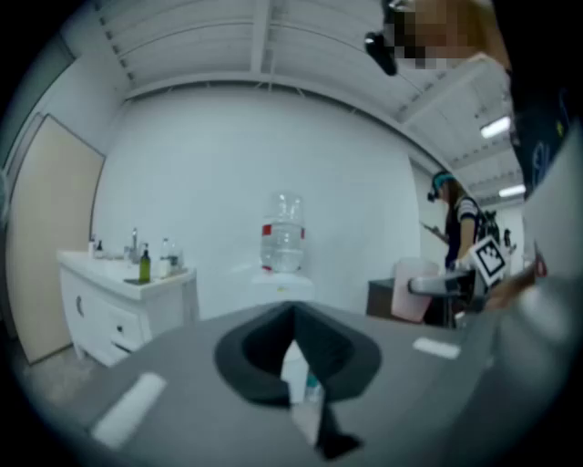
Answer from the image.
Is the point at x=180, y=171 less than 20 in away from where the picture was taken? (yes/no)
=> No
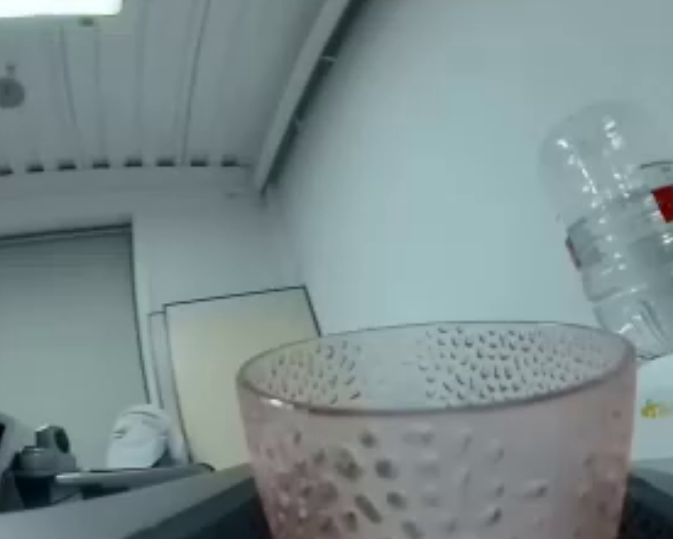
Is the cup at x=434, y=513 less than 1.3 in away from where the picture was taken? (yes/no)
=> No
